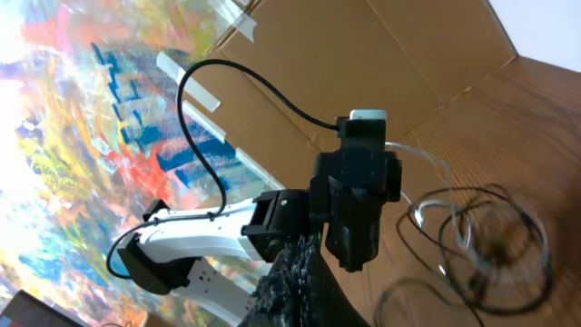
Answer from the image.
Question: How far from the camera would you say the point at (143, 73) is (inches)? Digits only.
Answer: 35.8

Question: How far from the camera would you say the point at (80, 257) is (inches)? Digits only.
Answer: 52.2

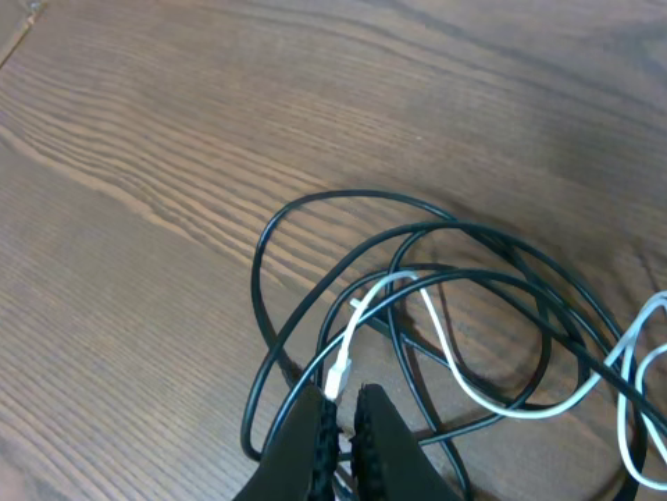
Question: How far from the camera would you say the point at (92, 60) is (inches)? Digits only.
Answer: 16.5

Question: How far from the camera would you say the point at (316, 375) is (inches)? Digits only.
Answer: 11.0

